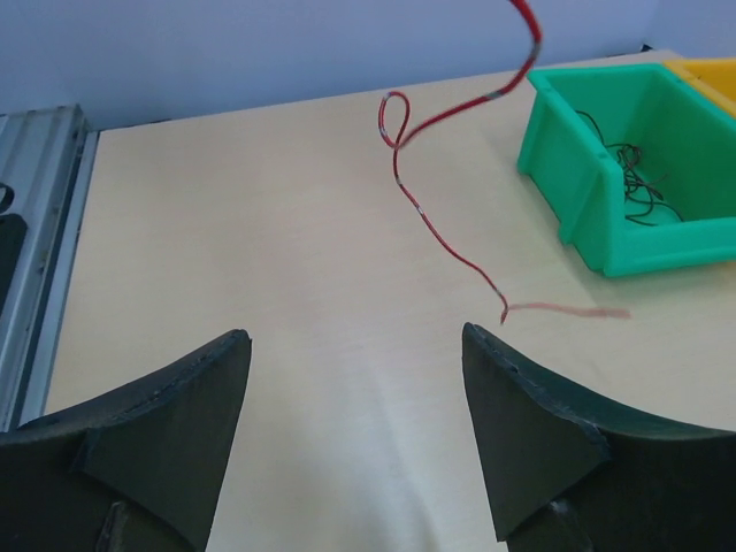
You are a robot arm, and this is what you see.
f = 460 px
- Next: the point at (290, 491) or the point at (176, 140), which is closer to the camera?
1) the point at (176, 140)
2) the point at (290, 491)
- 2)
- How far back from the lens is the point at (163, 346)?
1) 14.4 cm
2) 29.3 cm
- 2)
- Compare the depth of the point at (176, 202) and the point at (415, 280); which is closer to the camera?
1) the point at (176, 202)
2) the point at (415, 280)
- 2)
